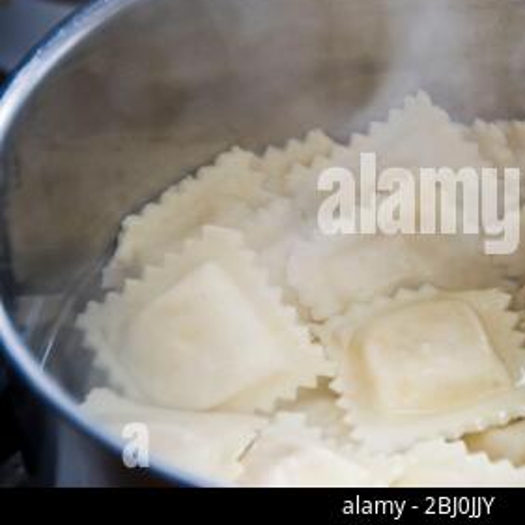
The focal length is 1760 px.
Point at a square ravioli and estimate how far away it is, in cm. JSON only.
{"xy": [204, 331], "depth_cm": 43.4}
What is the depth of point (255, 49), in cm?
46.4
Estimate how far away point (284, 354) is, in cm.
43.0
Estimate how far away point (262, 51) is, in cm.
46.5
